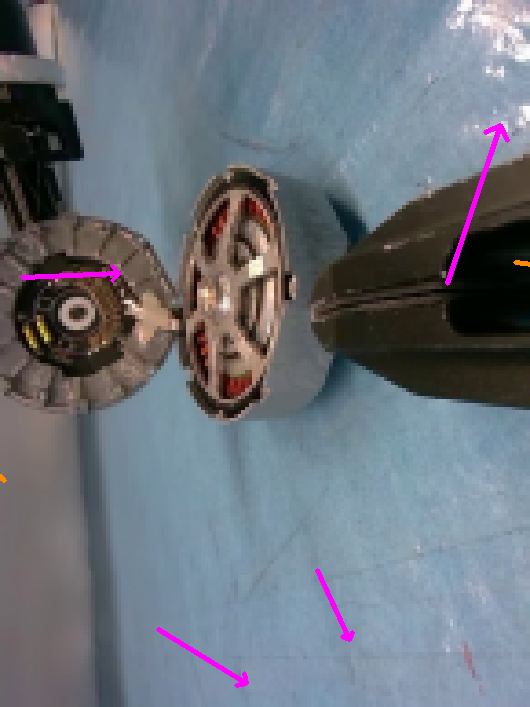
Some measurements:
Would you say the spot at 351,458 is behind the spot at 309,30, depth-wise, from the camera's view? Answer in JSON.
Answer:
{"estimate": false}
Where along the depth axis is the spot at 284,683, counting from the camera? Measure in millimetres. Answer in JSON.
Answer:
{"estimate_mm": 177}
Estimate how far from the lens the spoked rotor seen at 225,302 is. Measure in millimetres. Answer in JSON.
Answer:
{"estimate_mm": 155}
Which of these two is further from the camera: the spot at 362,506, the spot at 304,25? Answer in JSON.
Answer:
{"estimate": "spot at 304,25"}
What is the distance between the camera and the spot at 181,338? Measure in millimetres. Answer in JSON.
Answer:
{"estimate_mm": 192}
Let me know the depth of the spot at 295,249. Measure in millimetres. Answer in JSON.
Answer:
{"estimate_mm": 125}
